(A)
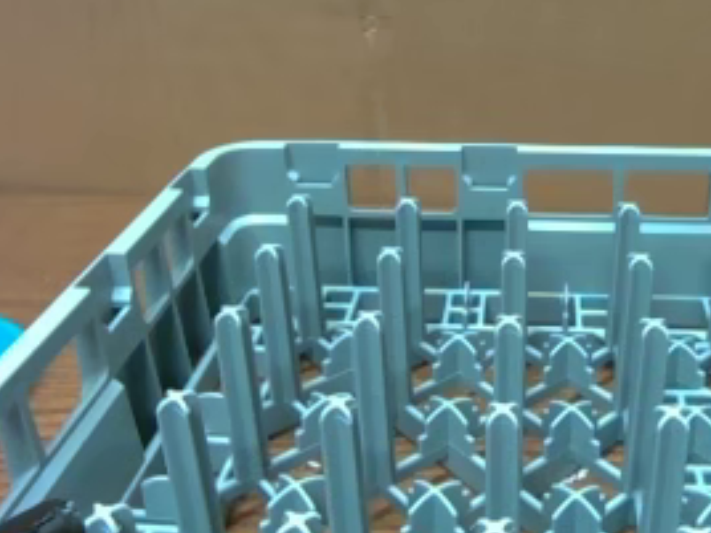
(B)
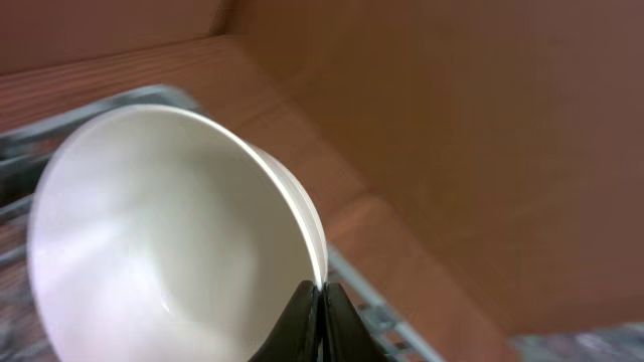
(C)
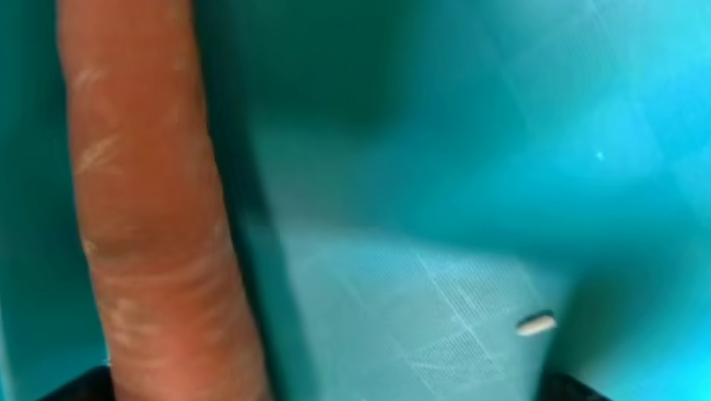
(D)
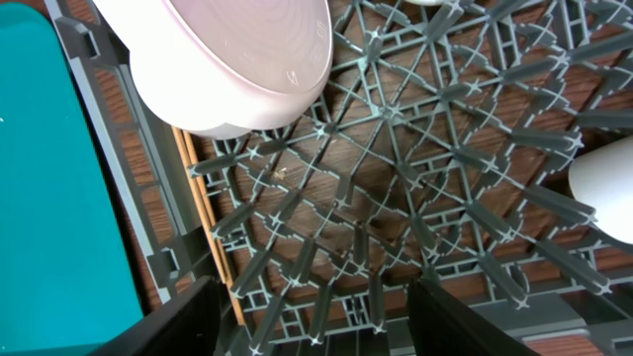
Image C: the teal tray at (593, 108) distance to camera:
7.8 centimetres.
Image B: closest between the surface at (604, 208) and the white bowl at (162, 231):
The white bowl at (162, 231).
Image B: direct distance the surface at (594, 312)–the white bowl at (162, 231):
56.1 centimetres.
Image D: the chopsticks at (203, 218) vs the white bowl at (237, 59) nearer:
The white bowl.
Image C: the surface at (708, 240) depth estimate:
8.6 centimetres.
